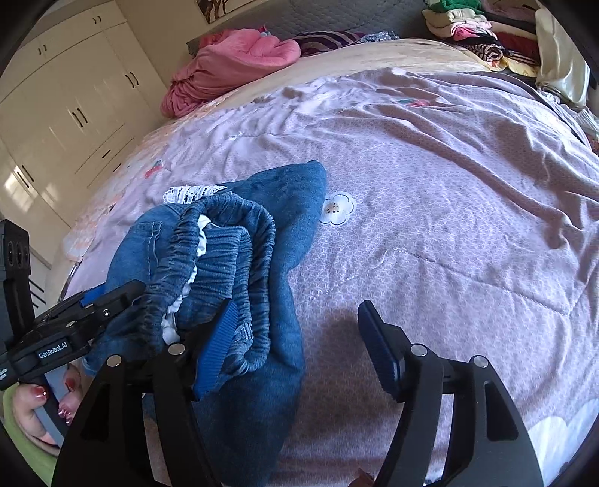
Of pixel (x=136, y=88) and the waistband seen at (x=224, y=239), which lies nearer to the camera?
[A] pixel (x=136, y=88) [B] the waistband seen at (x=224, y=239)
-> [B] the waistband seen at (x=224, y=239)
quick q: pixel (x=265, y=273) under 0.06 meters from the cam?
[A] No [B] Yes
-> [A] No
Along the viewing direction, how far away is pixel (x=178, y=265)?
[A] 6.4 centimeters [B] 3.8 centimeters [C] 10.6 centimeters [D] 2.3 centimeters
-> [C] 10.6 centimeters
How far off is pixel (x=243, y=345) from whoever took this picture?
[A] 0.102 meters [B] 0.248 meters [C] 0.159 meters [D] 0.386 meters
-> [A] 0.102 meters
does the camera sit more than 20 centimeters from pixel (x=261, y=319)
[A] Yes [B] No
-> [B] No
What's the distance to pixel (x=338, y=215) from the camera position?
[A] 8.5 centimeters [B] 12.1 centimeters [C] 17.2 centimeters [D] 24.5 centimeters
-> [C] 17.2 centimeters
